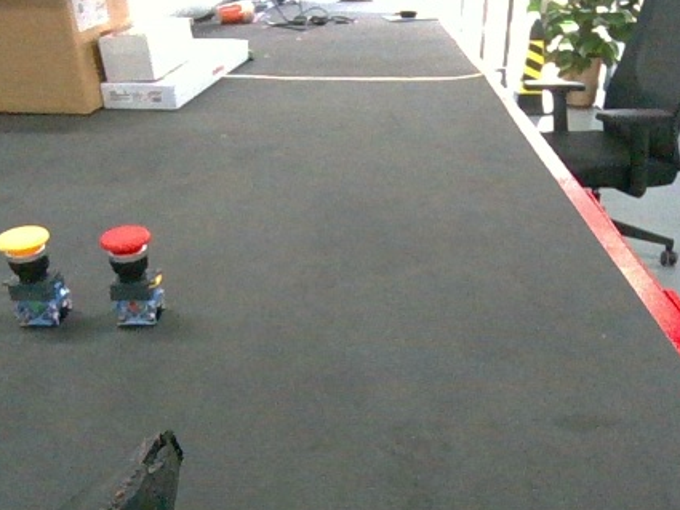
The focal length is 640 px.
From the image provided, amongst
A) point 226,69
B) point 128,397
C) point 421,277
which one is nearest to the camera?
point 128,397

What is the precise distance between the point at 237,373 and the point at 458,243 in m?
0.312

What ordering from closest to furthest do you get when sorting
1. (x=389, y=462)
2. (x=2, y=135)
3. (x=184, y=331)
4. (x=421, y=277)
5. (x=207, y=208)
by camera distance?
(x=389, y=462), (x=184, y=331), (x=421, y=277), (x=207, y=208), (x=2, y=135)

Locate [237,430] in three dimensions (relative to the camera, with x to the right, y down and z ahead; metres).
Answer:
(-0.068, 0.117, 0.422)

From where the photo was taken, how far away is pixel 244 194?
2.741ft

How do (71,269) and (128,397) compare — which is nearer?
(128,397)

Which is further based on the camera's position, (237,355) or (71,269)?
(71,269)

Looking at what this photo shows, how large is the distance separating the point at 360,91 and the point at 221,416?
3.301 ft

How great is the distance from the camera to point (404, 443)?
40.6 cm

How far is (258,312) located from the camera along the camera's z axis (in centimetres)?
56.1

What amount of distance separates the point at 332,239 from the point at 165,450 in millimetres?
615

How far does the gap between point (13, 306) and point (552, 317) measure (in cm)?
45.1

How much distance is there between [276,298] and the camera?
58.6cm

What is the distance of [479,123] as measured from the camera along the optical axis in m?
1.112

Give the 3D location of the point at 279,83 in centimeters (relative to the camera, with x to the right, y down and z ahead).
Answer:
(-12.7, -36.1, 141.4)

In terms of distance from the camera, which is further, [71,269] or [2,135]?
[2,135]

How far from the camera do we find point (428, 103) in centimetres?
124.4

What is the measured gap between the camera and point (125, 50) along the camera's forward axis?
1.179 meters

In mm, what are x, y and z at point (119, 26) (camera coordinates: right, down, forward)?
(-412, -426, 1274)

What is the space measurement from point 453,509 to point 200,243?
1.406 ft

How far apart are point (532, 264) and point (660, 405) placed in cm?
23.3

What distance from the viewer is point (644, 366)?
1.571ft

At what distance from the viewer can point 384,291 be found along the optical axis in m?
0.596
